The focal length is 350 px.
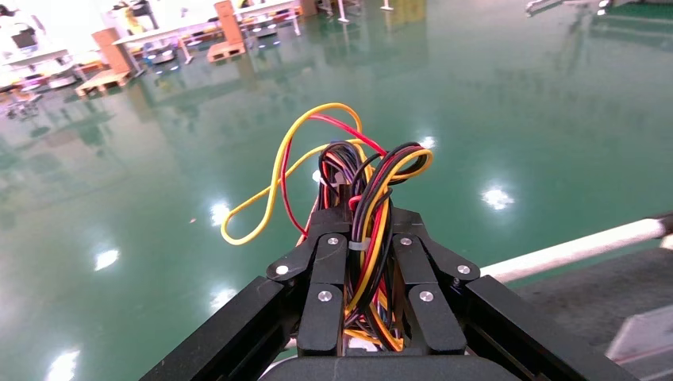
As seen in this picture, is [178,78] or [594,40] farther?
[178,78]

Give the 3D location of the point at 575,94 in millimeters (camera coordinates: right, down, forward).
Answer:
(2073, -880, 3005)

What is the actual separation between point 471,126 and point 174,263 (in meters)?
2.372

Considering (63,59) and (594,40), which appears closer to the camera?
(594,40)

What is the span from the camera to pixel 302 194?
2.349 meters

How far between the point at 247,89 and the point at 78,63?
13.684 ft

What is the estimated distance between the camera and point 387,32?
238.07 inches

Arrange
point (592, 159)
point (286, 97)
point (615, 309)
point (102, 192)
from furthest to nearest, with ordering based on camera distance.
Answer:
point (286, 97) > point (102, 192) > point (592, 159) > point (615, 309)

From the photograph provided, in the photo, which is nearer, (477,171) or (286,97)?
(477,171)

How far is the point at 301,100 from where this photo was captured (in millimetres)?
3933

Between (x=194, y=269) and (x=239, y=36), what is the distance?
6.281 meters

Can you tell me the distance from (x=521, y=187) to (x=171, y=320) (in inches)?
80.88

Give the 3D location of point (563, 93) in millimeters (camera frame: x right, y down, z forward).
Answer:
(1984, -897, 3041)

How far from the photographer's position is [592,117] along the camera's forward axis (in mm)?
2638

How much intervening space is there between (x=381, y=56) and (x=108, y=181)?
12.165ft

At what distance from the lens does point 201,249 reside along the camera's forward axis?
6.750ft

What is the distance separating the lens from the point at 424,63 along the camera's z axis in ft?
14.280

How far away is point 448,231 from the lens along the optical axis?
1873 millimetres

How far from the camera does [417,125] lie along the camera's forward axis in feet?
9.712

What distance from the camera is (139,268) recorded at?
2.004 m

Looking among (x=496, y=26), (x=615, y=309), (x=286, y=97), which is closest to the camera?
(x=615, y=309)

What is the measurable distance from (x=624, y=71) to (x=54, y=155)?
5.850 metres

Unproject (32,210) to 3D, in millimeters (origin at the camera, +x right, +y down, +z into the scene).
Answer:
(-2512, 134, 2810)
